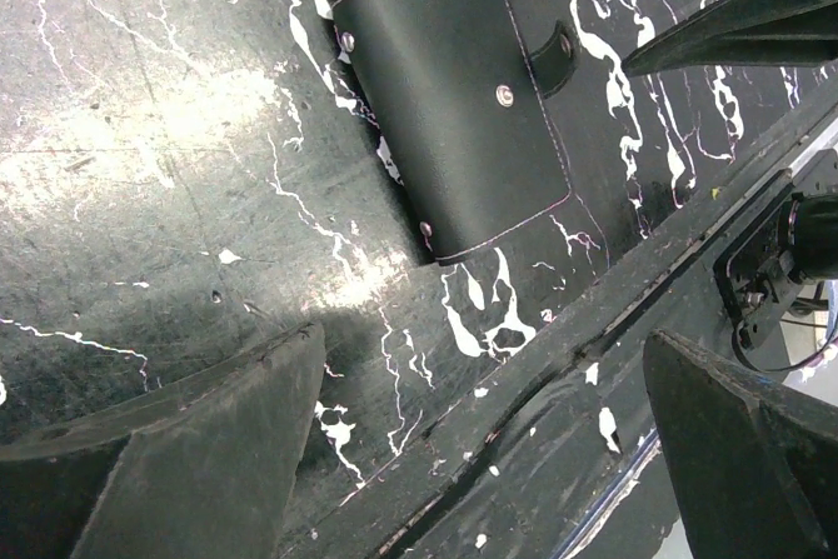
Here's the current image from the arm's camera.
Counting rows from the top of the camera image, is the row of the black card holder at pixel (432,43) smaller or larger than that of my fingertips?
smaller
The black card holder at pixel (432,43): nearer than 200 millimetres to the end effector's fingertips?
yes
